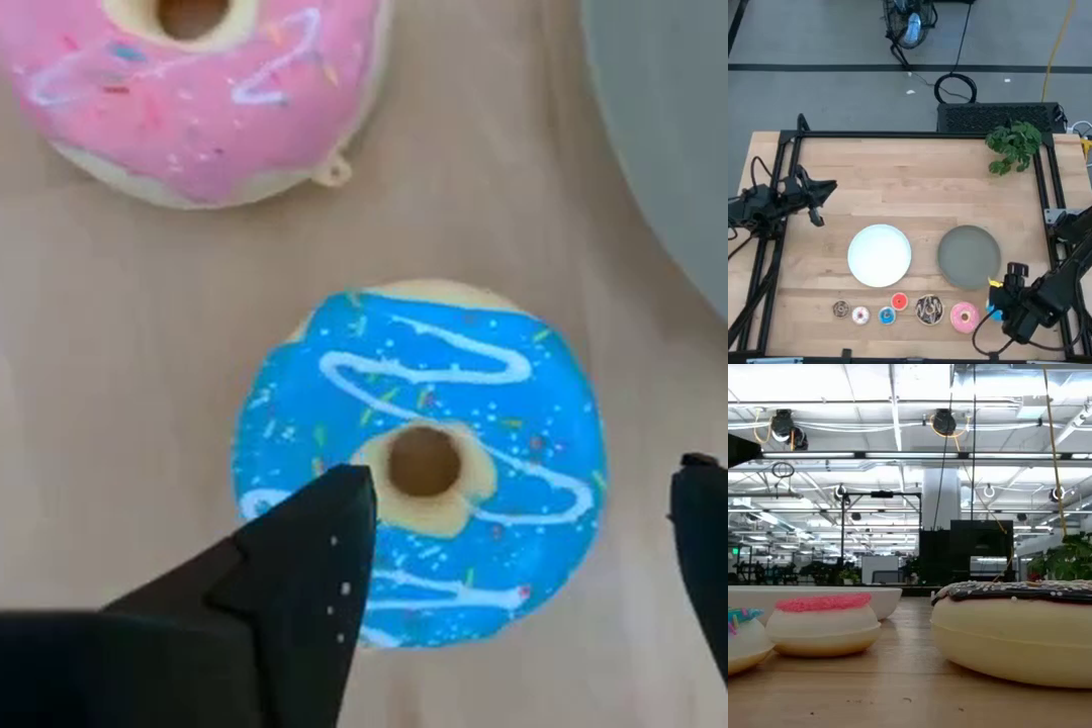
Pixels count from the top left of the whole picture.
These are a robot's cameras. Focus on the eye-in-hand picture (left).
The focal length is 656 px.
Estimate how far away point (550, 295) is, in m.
0.162
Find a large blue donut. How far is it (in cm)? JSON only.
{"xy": [421, 465], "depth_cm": 15.1}
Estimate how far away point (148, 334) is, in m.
0.157
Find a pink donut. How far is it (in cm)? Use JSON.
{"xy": [184, 81], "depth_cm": 12.5}
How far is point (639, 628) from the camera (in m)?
0.175
